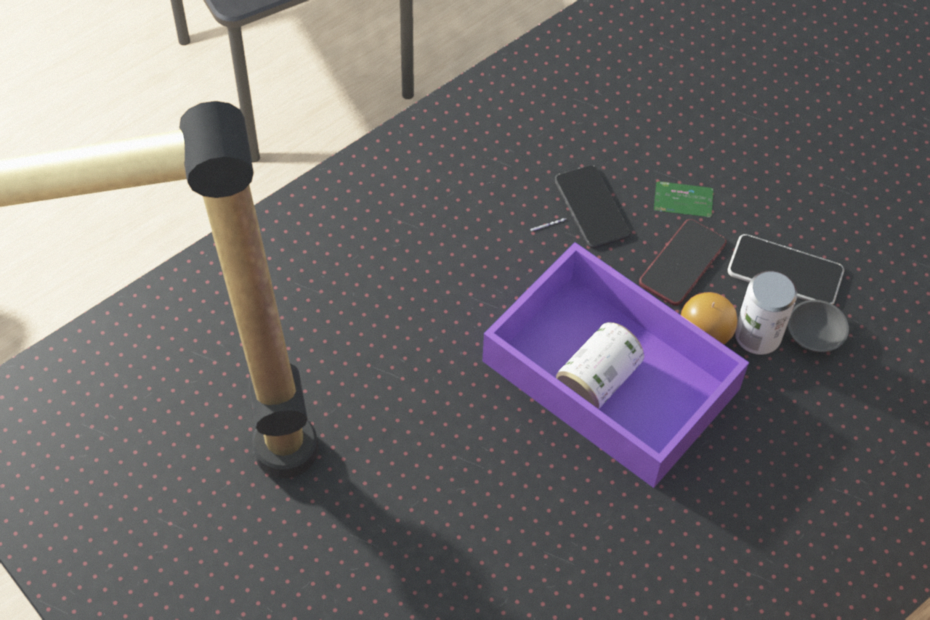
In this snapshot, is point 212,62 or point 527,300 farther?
point 212,62

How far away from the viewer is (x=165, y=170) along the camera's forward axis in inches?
62.67

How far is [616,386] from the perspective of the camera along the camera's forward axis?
7.115 ft

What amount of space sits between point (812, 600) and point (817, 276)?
499 mm

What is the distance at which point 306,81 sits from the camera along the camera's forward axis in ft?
11.817

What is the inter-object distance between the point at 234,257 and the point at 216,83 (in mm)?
1963

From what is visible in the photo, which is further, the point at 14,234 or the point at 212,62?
the point at 212,62

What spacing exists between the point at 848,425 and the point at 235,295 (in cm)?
90.3

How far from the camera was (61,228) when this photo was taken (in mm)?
3376

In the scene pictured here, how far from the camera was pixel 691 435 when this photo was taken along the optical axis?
2.136m

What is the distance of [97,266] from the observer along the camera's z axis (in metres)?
3.327

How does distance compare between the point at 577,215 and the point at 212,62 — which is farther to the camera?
the point at 212,62

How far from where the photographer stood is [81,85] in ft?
11.758

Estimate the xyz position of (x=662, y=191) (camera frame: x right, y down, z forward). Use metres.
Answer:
(0.297, -0.179, 2.400)

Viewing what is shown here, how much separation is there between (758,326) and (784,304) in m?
0.055

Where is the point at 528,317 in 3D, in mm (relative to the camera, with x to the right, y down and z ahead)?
(90, 11, 2258)

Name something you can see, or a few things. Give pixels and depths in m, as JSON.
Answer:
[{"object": "phone", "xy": [789, 262], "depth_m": 2.327}, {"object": "bowl", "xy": [818, 326], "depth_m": 2.274}]

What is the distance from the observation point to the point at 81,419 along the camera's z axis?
7.141ft
